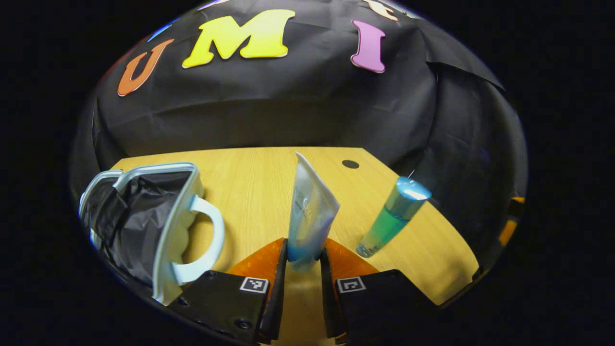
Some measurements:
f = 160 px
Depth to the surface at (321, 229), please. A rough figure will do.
Its depth is about 9 centimeters.
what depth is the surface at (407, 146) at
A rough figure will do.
The camera is 58 centimeters from the surface at (407, 146).
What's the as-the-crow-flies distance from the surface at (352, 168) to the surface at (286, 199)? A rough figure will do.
The distance is about 23 centimeters.
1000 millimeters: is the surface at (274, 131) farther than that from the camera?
no
